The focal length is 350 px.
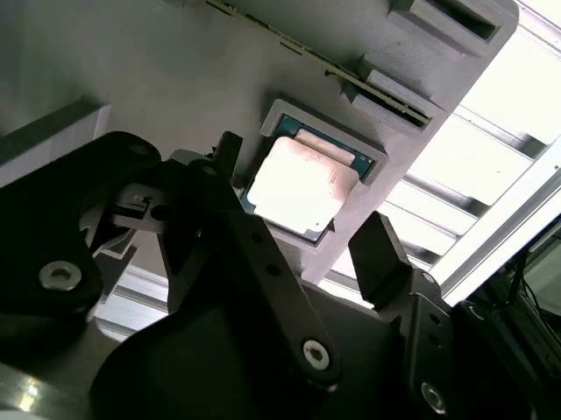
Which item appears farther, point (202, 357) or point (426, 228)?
point (426, 228)

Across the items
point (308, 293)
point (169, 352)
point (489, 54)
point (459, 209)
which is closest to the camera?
point (169, 352)

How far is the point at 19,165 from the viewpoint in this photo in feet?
0.376

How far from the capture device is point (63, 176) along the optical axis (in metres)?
0.082

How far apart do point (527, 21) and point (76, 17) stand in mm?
187

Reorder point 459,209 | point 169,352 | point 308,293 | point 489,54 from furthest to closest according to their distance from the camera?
point 459,209 → point 489,54 → point 308,293 → point 169,352

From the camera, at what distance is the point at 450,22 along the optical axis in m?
0.117

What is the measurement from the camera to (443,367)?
0.077 m

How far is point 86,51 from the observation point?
149mm

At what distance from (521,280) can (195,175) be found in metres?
1.179

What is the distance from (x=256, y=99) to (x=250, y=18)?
0.042 meters

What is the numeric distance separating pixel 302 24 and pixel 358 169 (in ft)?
0.217

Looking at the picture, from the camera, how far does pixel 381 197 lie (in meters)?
0.181

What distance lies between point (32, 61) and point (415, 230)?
209 millimetres

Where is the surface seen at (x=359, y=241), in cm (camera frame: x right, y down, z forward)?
(3.5, 1.5, 15.3)

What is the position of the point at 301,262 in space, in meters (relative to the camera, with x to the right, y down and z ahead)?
(0.013, 0.033, 0.207)

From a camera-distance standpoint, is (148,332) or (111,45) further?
(111,45)

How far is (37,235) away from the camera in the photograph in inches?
2.60

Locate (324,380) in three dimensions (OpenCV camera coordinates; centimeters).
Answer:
(0.8, 3.1, 6.1)

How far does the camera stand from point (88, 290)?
0.202 ft

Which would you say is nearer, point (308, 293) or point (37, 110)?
point (308, 293)

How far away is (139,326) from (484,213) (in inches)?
9.44

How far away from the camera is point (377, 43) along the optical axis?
14.3 centimetres
